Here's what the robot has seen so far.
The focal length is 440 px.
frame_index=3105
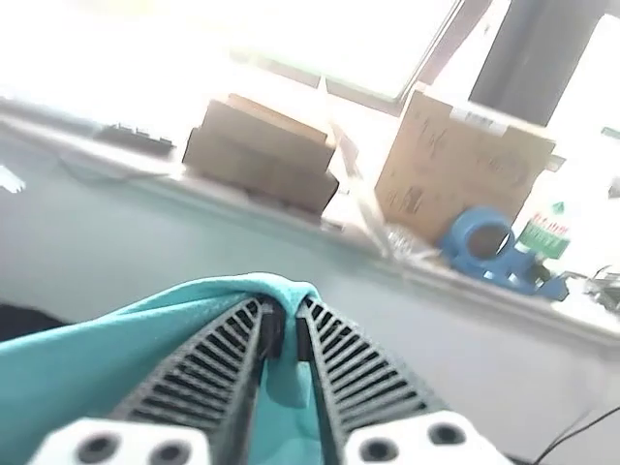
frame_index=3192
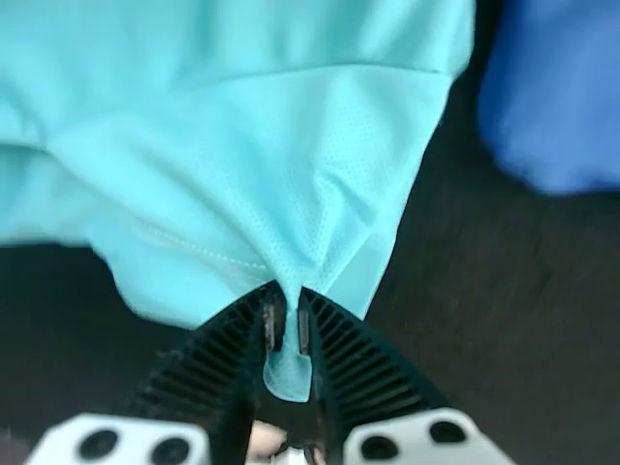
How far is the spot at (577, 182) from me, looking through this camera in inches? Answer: 6.3 inches
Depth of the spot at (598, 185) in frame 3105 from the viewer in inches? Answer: 24.7 inches
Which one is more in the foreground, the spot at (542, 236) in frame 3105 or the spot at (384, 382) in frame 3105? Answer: the spot at (384, 382) in frame 3105
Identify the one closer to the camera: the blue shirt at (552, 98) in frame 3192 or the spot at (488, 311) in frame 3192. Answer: the blue shirt at (552, 98) in frame 3192
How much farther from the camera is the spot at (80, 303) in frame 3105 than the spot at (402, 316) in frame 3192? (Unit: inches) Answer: 14.9 inches
